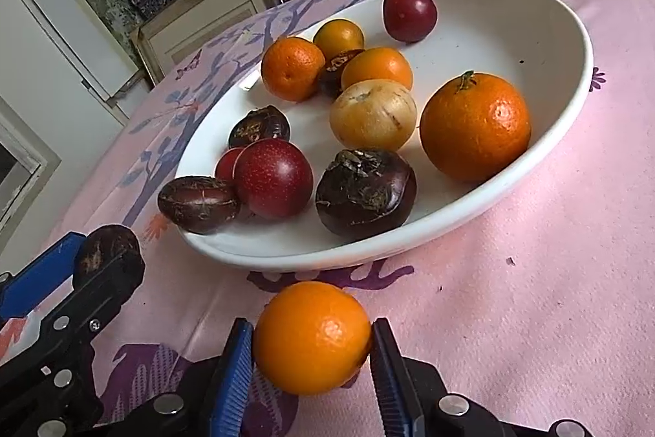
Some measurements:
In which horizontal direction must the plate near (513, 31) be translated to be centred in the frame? left
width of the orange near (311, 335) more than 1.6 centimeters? yes
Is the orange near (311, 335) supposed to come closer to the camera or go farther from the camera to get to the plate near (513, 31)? farther
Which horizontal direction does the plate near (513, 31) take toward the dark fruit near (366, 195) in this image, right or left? left
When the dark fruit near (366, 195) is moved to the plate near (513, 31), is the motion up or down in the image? up
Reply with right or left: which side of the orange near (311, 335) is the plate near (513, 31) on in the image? right
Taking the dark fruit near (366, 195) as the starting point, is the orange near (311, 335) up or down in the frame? down
